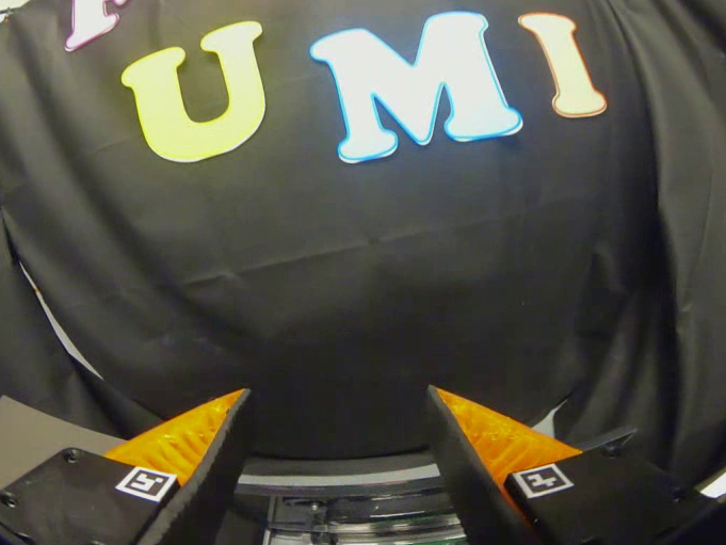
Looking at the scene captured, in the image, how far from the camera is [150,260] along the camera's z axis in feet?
2.27

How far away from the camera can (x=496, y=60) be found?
1.750 ft

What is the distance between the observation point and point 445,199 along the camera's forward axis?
66.5cm

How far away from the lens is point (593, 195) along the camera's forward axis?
683mm

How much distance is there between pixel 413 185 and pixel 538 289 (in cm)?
42.2

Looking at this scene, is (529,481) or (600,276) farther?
(600,276)

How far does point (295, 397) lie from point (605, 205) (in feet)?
3.21

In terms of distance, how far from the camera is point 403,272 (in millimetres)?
725

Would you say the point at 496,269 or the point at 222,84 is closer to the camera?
the point at 222,84

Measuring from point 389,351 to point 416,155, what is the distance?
1.664 feet

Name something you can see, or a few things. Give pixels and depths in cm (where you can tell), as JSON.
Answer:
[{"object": "black cloth wall", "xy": [336, 267], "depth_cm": 72.2}, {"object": "raised lid", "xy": [347, 474]}]

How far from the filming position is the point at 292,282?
0.73m

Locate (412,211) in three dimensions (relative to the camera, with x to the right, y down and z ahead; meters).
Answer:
(0.098, -0.137, 0.676)

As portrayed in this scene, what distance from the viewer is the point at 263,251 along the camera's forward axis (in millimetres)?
708

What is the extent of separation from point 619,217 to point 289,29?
904 millimetres

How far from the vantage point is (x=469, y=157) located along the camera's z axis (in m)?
0.63

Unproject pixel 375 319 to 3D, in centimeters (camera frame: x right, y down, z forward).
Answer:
(2.9, 12.0, 77.1)

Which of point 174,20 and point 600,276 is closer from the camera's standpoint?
point 174,20
